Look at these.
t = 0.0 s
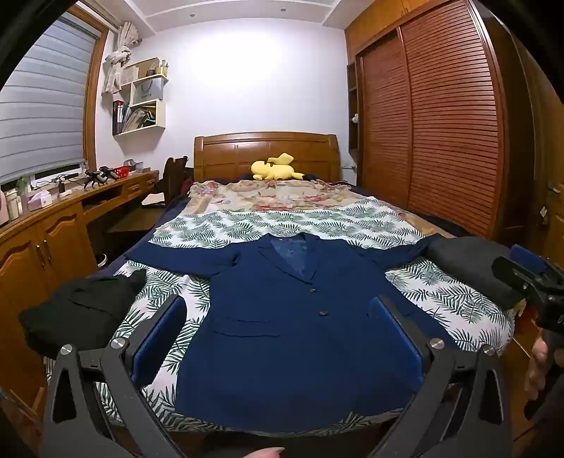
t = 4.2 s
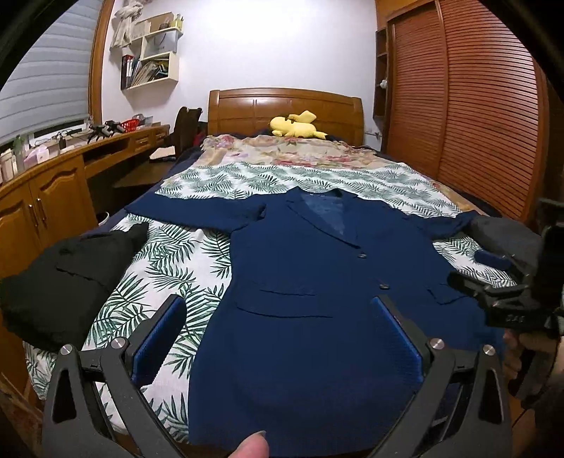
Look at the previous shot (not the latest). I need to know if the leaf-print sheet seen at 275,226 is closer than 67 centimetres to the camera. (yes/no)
No
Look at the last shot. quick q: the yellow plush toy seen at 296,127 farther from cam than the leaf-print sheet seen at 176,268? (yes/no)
Yes
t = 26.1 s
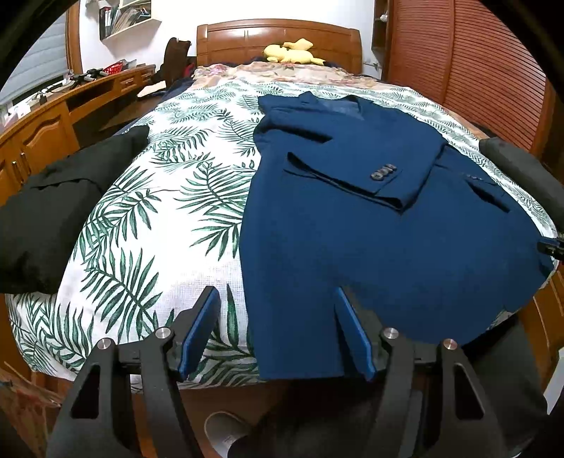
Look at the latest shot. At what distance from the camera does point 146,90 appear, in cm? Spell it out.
One hundred five centimetres
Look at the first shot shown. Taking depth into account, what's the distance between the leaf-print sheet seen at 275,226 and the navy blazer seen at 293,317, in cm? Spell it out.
Fifty-seven centimetres
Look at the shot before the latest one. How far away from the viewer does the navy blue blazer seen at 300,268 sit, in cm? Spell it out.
Thirty-four centimetres
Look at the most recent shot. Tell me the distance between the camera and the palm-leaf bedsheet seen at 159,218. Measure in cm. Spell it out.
Sixteen centimetres
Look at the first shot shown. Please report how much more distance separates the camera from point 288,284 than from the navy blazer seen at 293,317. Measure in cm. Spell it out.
Twelve centimetres
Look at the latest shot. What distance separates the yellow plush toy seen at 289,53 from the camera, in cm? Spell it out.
One hundred nineteen centimetres
